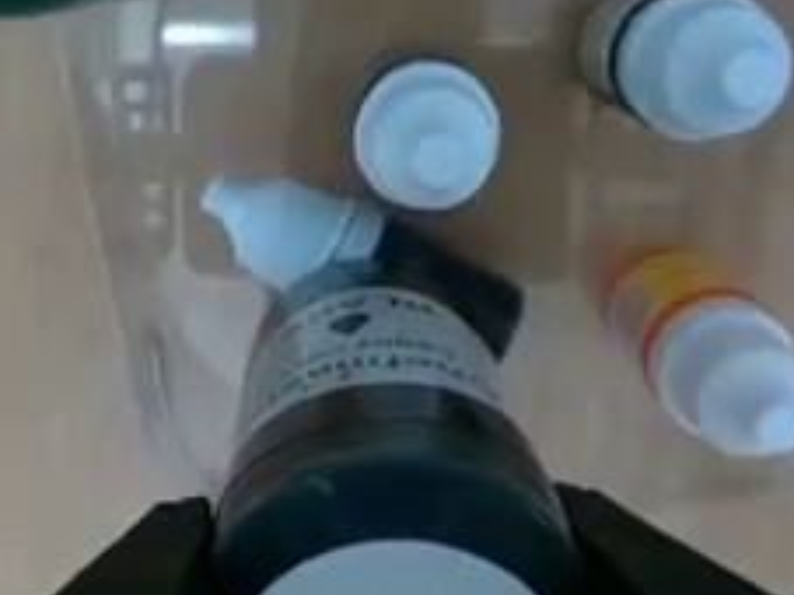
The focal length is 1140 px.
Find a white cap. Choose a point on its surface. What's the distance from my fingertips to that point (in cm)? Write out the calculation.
Where the fingertips would meet: at (366, 526), depth ≈ 11.0 cm
White cap: at (428, 127), depth ≈ 13.2 cm
Ahead = object depth - fingertip depth = 13.2 - 11.0 = 2.2 cm
Right of the fingertips ≈ 0.9 cm
Down from the fingertips ≈ -4.2 cm
Straight-line distance = √(ahead² + right² + down²) = √(2.2² + 0.9² + (-4.2)²) = 4.8 cm
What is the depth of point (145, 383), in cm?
18.7
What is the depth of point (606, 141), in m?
0.169
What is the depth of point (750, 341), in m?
0.134
